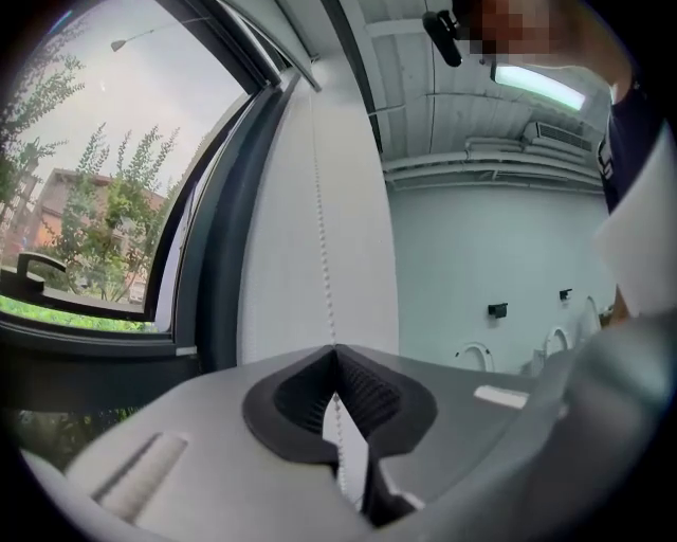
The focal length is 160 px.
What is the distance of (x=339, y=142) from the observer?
23.2 cm

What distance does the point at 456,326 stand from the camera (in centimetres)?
123.9

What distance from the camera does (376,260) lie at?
0.167 m

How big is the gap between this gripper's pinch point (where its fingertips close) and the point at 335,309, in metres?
0.063

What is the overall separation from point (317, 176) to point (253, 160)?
0.525ft

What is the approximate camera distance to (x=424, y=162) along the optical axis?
1.392 metres

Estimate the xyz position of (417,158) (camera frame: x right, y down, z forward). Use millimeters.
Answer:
(881, -1173, 1387)

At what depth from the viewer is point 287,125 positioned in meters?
0.323

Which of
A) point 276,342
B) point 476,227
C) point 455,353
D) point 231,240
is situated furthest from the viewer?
point 476,227

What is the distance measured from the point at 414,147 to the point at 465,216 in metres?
1.012

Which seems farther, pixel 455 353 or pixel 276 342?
pixel 455 353

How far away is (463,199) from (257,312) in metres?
2.424

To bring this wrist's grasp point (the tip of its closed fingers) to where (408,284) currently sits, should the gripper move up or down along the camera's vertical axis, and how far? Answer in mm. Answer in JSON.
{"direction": "down", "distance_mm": 102}

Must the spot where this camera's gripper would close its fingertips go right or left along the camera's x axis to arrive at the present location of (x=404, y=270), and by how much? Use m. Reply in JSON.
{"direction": "right", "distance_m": 0.709}

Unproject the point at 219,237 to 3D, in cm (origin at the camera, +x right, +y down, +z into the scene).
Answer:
(-18.4, -5.0, 22.2)

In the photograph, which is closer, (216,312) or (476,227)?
(216,312)

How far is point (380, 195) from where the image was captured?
181mm

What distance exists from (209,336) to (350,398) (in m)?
0.220

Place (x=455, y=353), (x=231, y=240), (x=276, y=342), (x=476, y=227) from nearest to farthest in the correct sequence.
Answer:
(x=276, y=342) → (x=231, y=240) → (x=455, y=353) → (x=476, y=227)

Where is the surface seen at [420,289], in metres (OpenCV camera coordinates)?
(0.847, 0.206, 1.454)

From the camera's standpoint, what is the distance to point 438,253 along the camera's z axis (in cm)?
152.0

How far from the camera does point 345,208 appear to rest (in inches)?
7.77

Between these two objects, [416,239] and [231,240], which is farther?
[416,239]

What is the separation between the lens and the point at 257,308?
8.45 inches

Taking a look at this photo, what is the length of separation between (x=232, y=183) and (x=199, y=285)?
19.0cm

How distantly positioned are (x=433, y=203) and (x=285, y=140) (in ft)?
6.538

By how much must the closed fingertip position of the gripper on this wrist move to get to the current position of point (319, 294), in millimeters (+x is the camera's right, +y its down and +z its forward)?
(-25, -23, 75)
